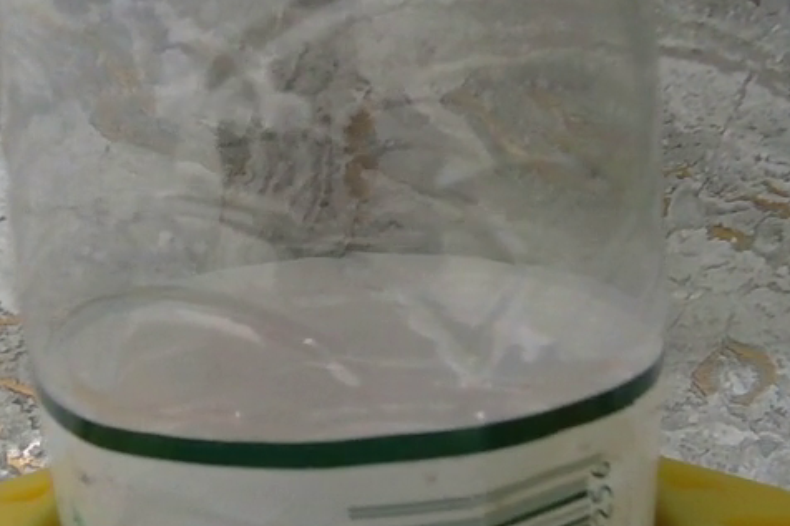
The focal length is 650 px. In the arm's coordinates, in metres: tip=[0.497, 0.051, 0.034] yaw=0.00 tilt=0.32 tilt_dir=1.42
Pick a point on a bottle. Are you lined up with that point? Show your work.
Bottle: at (332, 110)
Where the gripper would land: (349, 438)
Offset right in the image ~ -0.002 m
Offset up in the image ~ 0.054 m
Image right, in the arm's axes = (cos(yaw), sin(yaw)) = (cos(0.00), sin(0.00)) = (1.000, 0.000)
Image up, in the arm's axes = (-sin(yaw), cos(yaw)) = (0.000, 1.000)
Move = offset right * image right + offset up * image up = -0.002 * (1.000, 0.000) + 0.054 * (0.000, 1.000) = (-0.002, 0.054) m
New position = tip + move = (0.497, 0.051) + (-0.002, 0.054) = (0.495, 0.105) m
Length of the move = sqrt((-0.002)**2 + 0.054**2) = 0.054 m
Lined up (within 0.02 m)? 0.054 >= 0.02, so no
